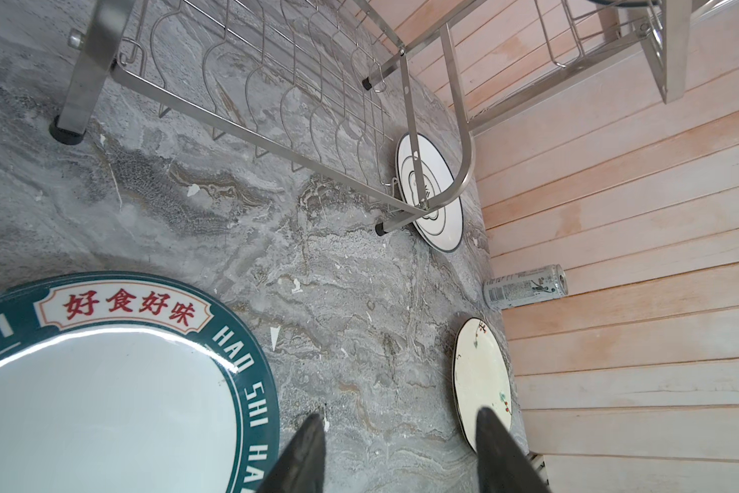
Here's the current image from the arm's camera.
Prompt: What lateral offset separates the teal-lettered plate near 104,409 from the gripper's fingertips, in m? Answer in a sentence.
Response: Measured sideways from the fingers, the position of the teal-lettered plate near 104,409 is 0.174 m left.

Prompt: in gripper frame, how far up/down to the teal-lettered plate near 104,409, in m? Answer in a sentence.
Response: The TCP, moving up or down in the gripper's frame to center on the teal-lettered plate near 104,409, needs to go 0.088 m down.

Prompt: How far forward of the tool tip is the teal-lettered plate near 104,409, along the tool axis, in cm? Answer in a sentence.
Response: Along where the gripper points, the separation between its tips and the teal-lettered plate near 104,409 is 7.6 cm.

